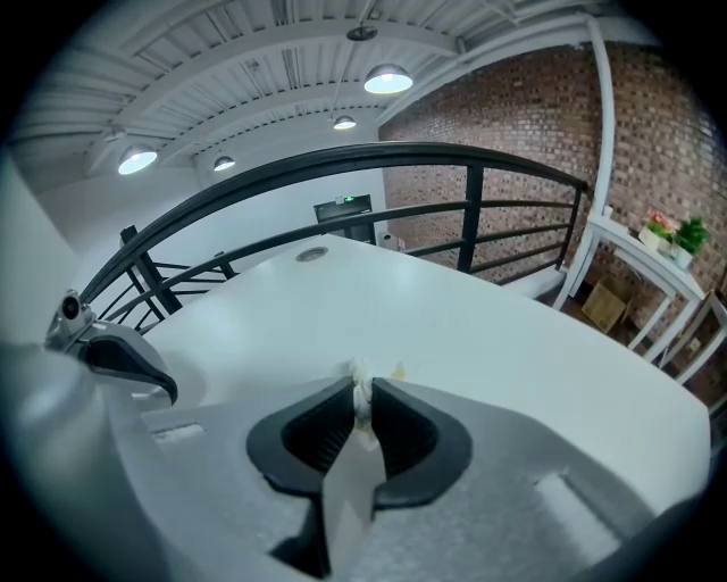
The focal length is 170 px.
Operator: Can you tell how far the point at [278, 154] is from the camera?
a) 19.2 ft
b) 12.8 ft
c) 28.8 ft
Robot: b
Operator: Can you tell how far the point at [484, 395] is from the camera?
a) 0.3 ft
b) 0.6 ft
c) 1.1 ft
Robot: a
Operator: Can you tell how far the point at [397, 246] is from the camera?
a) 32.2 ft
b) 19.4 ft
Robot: b
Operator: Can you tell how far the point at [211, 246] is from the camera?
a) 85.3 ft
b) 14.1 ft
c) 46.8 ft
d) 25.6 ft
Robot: b
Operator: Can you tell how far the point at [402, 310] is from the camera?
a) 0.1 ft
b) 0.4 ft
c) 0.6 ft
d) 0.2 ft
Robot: c
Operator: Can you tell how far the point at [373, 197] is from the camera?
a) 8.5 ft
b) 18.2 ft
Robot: b
